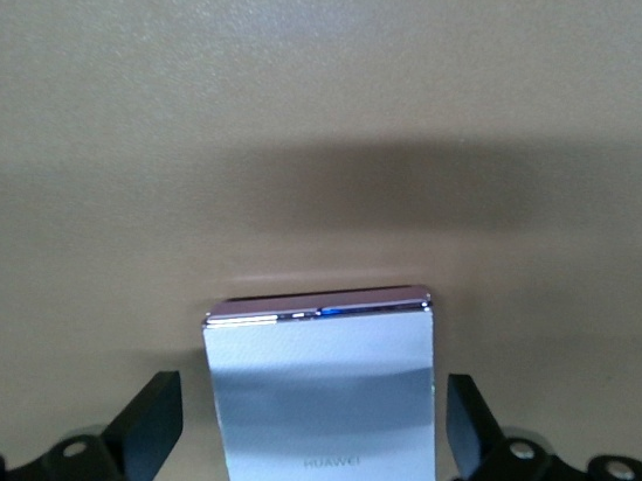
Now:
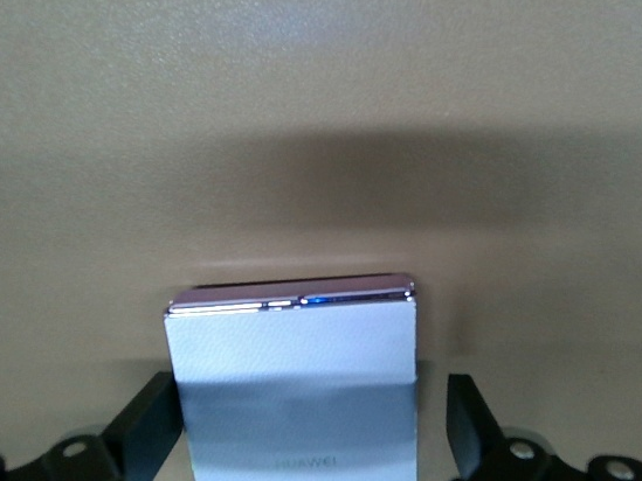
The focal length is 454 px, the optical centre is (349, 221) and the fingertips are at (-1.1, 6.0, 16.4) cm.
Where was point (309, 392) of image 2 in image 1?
[335, 394]
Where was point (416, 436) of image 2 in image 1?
[434, 429]
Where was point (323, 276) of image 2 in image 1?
[347, 288]
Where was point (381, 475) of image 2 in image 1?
[402, 465]
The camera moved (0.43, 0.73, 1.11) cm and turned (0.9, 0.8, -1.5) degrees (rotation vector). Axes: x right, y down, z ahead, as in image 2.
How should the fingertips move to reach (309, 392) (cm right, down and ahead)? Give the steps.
Match in image 1: (335, 394)
Lens distortion: small
Without the rotation = (335, 394) rotated by (-0.9, -0.8, 1.5) degrees = (324, 402)
Parallax in x = 324 − 309 = 15 px
Pixels from centre = 324 − 349 = -25 px
Depth = (focal length × move right − pixels from centre × move ahead) / parallax = (454 × 0.43 − (-25) × 1.11) / 15 = (195.22 − (-27.75)) / 15 = 222.97 / 15 = 14.9 cm
Right of the camera = (x − centre x) × depth / focal length = (309 − 349) × 14.9 / 454 = -1.3 cm
Down from the camera = (y − centre y) × depth / focal length = (392 − 221) × 14.9 / 454 = 5.6 cm
Offset = (right, down, depth) − fingertips = (-1.3, 5.6, 14.9) − (-1.1, 6.0, 16.4) = (-0.2, -0.4, -1.5) cm
Between the fingers? yes
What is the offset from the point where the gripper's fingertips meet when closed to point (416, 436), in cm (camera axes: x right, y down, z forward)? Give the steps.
Match in image 1: (434, 429)
Lens distortion: small
Without the rotation = (434, 429) rotated by (-0.9, -0.8, 1.5) degrees = (422, 439)
Parallax in x = 422 − 416 = 6 px, too small to triangulate
Depth by eye ≈ 14.8 cm
Right of the camera = (x − centre x) × depth / focal length = (416 − 349) × 14.8 / 454 = 2.2 cm
Down from the camera = (y − centre y) × depth / focal length = (436 − 221) × 14.8 / 454 = 7.0 cm
Offset = (right, down, depth) − fingertips = (2.2, 7.0, 14.8) − (-1.1, 6.0, 16.4) = (3.3, 1.0, -1.6) cm
Between the fingers? maybe
